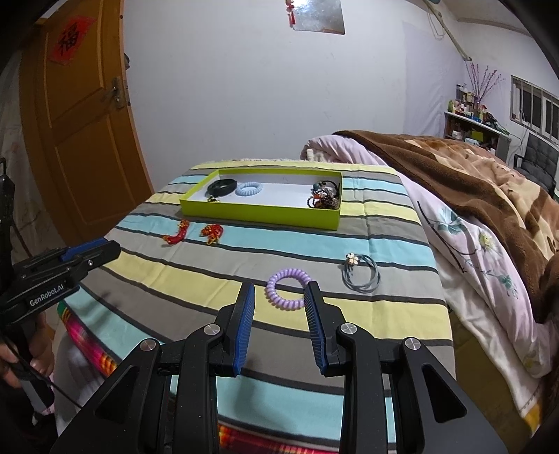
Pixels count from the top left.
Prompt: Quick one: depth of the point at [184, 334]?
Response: approx. 18.7 cm

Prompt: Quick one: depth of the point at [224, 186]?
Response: approx. 45.7 cm

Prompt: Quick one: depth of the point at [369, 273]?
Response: approx. 23.4 cm

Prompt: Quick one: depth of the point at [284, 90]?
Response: approx. 118.2 cm

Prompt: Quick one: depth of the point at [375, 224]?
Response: approx. 30.0 cm

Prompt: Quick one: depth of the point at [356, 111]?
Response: approx. 135.7 cm

